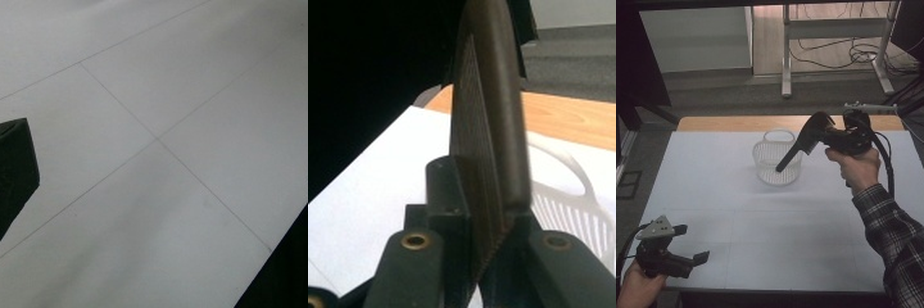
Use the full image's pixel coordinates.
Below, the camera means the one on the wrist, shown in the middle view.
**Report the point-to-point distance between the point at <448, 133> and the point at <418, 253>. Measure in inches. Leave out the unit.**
18.4

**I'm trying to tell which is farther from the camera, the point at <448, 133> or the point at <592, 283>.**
point at <448, 133>

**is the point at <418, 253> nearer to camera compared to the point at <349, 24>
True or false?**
true

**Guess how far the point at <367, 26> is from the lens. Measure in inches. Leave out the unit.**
47.3

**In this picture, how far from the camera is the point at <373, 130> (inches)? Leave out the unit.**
50.7

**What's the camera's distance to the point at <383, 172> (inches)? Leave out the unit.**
20.7

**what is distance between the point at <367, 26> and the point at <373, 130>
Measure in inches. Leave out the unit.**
14.2

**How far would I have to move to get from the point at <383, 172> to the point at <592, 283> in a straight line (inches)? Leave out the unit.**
19.0

